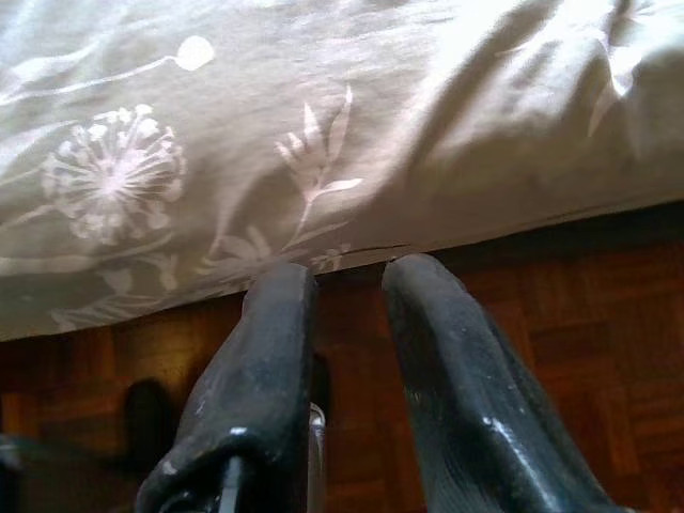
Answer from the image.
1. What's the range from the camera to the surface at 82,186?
Roughly 26.4 cm.
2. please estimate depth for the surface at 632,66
It's 28.1 cm away.
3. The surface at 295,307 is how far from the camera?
Around 7.3 cm.
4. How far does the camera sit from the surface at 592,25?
I'd estimate 28.0 cm.
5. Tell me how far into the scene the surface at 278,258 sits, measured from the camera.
Maybe 29.3 cm.
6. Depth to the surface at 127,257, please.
28.5 cm, roughly.
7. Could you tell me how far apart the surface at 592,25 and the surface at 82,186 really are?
About 34.9 cm apart.
